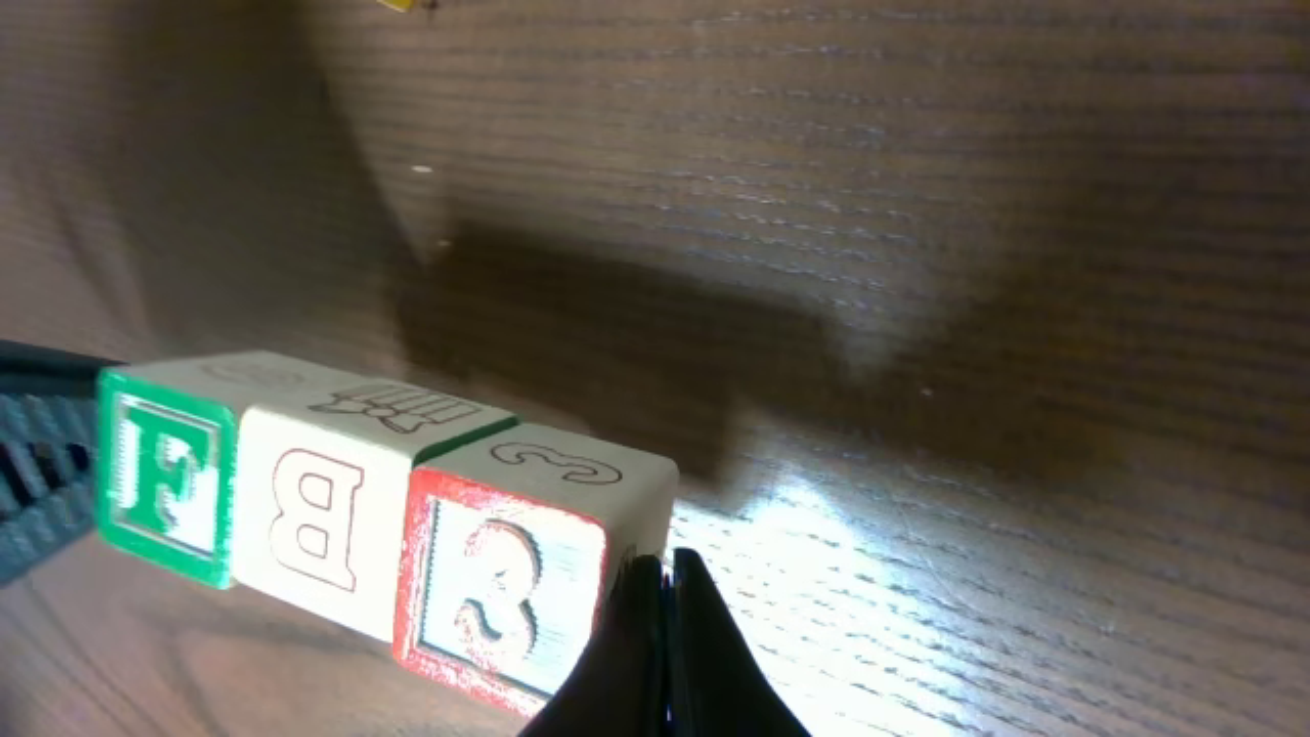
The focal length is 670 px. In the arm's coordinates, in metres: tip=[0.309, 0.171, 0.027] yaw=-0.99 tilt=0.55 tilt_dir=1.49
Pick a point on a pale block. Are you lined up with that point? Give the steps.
Pale block: pixel (543, 502)
Going straight down, the gripper lands at: (734, 528)
Offset right in the picture ≈ -0.008 m
Offset up in the picture ≈ 0.019 m
Picture right, in the arm's axes = (cos(yaw), sin(yaw)) = (cos(-0.99), sin(-0.99)) = (0.549, -0.836)
Picture up, in the arm's axes = (-sin(yaw), cos(yaw)) = (0.836, 0.549)
Move = offset right × picture right + offset up × picture up = -0.008 × (0.549, -0.836) + 0.019 × (0.836, 0.549) = (0.011, 0.017) m
Goal = tip + move = (0.309, 0.171) + (0.011, 0.017) = (0.320, 0.188) m
Distance to move = √(0.011² + 0.017²) = 0.02025 m
Lined up (within 0.02 m)? 0.02025 ≥ 0.02, so no
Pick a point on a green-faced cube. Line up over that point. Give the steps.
Green-faced cube: pixel (175, 402)
Going straight down, the gripper lands at: (734, 528)
Offset right in the picture ≈ -0.074 m
Offset up in the picture ≈ 0.028 m
Picture right, in the arm's axes = (cos(yaw), sin(yaw)) = (cos(-0.99), sin(-0.99)) = (0.549, -0.836)
Picture up, in the arm's axes = (-sin(yaw), cos(yaw)) = (0.836, 0.549)
Move = offset right × picture right + offset up × picture up = -0.074 × (0.549, -0.836) + 0.028 × (0.836, 0.549) = (-0.017, 0.077) m
Goal = tip + move = (0.309, 0.171) + (-0.017, 0.077) = (0.292, 0.248) m
Distance to move = √((-0.017)² + 0.077²) = 0.079 m
Lined up to begin with (within 0.02 m)? 0.079 ≥ 0.02, so no
